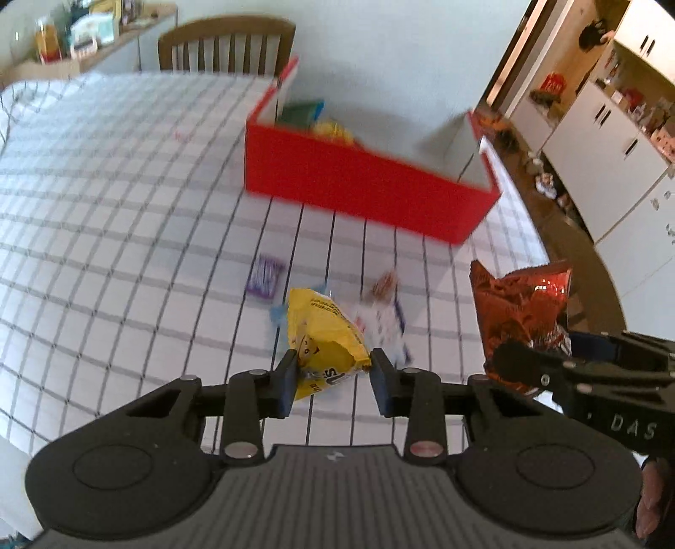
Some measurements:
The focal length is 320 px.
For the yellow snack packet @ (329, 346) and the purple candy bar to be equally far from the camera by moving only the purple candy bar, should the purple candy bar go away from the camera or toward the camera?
Toward the camera
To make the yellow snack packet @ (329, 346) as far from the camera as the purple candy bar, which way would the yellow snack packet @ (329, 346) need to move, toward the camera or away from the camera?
Away from the camera
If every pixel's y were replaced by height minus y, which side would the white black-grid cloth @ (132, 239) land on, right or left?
Left
